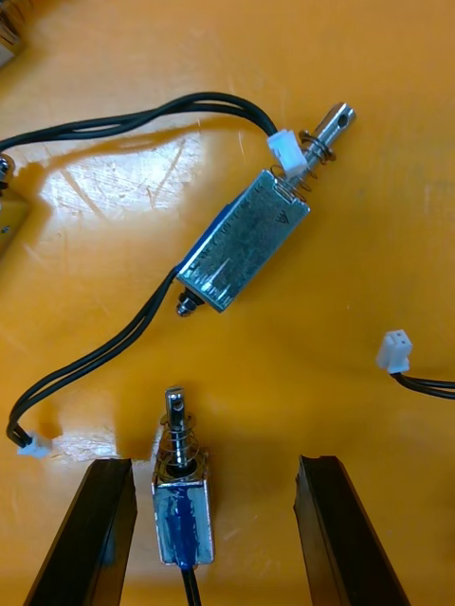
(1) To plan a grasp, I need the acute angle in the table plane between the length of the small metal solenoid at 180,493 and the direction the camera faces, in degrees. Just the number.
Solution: 5
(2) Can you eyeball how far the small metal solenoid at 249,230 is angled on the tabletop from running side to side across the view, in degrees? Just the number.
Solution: 54
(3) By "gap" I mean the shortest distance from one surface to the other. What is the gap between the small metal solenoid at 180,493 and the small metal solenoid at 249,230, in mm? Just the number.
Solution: 21
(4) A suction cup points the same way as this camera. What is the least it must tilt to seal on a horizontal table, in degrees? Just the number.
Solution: 16
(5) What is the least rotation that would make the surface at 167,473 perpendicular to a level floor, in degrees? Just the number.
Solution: 35
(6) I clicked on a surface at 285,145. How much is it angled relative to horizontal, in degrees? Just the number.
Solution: 20
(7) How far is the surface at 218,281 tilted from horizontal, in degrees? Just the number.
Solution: 3
